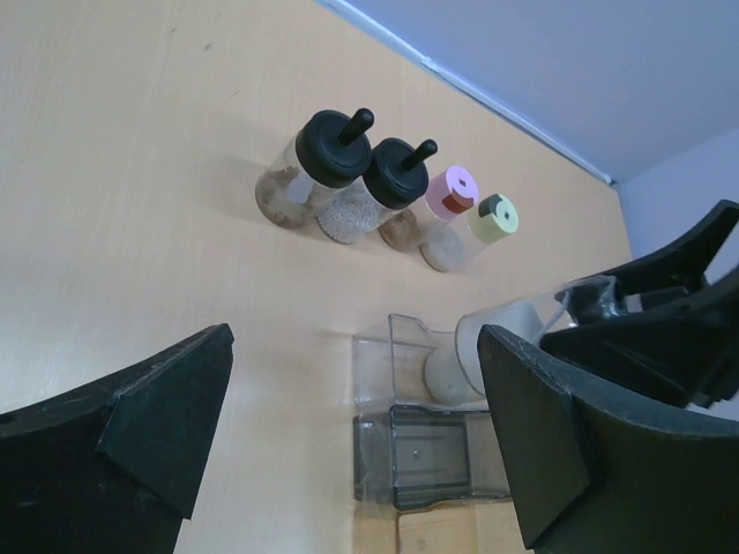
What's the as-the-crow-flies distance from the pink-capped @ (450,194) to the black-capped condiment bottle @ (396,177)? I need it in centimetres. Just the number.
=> 7.2
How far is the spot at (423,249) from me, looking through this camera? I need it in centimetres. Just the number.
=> 54.5
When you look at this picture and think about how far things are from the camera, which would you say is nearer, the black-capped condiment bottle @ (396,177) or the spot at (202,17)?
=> black-capped condiment bottle @ (396,177)
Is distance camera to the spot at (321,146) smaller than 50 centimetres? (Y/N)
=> Y.
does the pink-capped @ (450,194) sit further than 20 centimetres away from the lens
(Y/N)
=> Y.
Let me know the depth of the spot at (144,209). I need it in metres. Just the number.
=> 0.373
